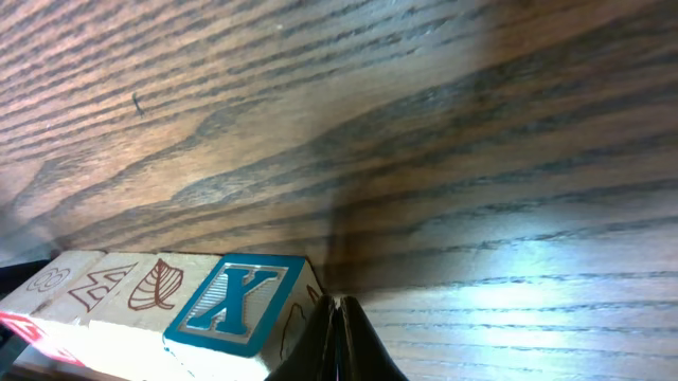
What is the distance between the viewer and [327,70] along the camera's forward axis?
0.199ft

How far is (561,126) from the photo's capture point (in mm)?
54

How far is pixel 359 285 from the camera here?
0.307ft

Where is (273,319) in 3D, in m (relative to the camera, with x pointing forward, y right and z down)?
(0.080, -0.014, 0.030)

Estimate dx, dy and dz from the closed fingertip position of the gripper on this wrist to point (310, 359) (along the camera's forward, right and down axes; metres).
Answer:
(-0.034, -0.004, -0.005)

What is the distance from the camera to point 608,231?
61mm

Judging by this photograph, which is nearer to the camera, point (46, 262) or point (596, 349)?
point (596, 349)

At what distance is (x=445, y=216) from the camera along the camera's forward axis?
0.07 metres

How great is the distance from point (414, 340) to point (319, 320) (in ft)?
0.13

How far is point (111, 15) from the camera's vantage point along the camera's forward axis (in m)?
0.07

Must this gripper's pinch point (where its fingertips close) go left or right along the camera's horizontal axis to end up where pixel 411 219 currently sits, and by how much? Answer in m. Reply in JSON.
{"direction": "right", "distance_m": 0.017}

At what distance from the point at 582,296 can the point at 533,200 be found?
0.03 meters

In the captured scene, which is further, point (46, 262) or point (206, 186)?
point (46, 262)

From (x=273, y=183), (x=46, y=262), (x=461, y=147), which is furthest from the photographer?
(x=46, y=262)

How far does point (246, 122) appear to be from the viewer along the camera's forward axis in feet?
0.24

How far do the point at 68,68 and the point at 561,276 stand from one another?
120 millimetres

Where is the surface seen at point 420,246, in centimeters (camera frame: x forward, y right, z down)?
(7.8, 1.9, 1.3)

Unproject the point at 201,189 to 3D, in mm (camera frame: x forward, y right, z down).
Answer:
(92, -36, 0)

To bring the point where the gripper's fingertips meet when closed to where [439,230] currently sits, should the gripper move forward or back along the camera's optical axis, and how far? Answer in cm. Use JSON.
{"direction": "back", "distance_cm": 2.1}

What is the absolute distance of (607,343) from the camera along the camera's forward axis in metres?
0.08

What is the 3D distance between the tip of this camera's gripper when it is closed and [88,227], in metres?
0.10

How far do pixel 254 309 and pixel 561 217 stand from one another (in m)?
0.07

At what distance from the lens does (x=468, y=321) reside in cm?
8.8

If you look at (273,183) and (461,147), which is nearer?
(461,147)

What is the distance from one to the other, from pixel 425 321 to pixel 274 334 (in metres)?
0.04

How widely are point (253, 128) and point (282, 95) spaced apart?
0.45 inches

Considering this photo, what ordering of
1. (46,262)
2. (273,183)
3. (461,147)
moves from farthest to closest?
(46,262) > (273,183) > (461,147)
